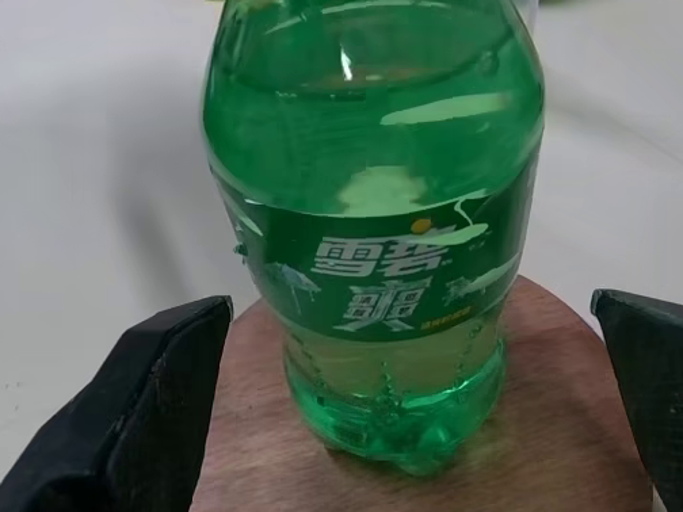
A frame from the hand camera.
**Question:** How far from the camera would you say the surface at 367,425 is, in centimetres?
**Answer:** The camera sees the surface at 367,425 at a depth of 12.0 centimetres.

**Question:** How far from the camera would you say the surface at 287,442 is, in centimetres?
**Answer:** The camera sees the surface at 287,442 at a depth of 14.6 centimetres.

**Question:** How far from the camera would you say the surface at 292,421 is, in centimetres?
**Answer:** The camera sees the surface at 292,421 at a depth of 15.1 centimetres.

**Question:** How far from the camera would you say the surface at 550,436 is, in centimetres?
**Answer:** The camera sees the surface at 550,436 at a depth of 14.0 centimetres.

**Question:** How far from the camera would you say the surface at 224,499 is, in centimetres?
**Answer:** The camera sees the surface at 224,499 at a depth of 13.7 centimetres.

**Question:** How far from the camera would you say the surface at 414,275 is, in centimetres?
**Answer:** The camera sees the surface at 414,275 at a depth of 8.4 centimetres.

